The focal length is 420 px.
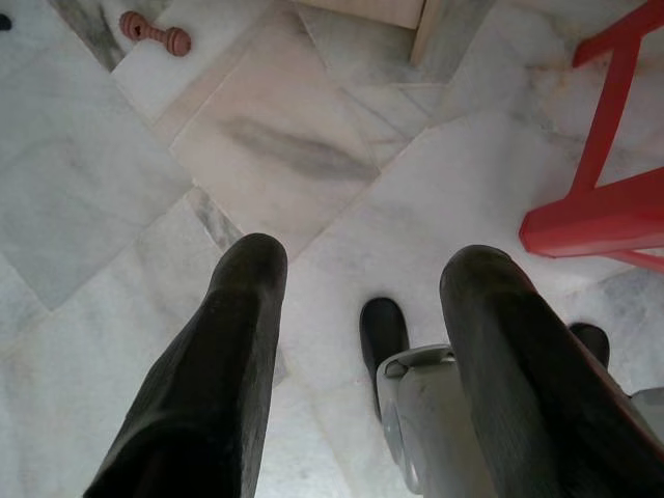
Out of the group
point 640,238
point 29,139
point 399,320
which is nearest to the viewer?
point 640,238

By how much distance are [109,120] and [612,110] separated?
28.93 inches

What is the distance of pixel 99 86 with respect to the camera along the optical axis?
68.7 cm

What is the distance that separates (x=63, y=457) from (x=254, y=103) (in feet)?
2.134

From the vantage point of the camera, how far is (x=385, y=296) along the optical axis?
2.131 ft

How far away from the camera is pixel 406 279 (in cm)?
65.0

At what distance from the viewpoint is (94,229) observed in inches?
26.94

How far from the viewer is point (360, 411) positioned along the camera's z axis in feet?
2.121

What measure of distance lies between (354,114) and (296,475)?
1.867 feet

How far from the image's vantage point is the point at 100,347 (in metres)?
0.680

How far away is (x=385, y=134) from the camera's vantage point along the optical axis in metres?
0.658

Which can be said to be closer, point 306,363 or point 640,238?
point 640,238

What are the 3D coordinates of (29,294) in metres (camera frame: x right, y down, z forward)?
(-0.502, 0.076, 0.690)

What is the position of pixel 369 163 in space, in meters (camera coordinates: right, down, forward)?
(0.055, -0.132, 0.658)

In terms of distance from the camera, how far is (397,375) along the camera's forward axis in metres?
0.341

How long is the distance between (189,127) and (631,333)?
0.757m

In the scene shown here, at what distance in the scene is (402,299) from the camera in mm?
649

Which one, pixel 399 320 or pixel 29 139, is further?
pixel 29 139

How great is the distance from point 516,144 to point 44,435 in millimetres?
888

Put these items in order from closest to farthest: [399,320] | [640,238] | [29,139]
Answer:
[640,238] → [399,320] → [29,139]

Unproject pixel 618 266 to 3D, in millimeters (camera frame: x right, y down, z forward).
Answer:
(432, 28, 636)

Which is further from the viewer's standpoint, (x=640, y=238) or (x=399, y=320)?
(x=399, y=320)

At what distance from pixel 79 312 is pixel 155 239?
6.89 inches
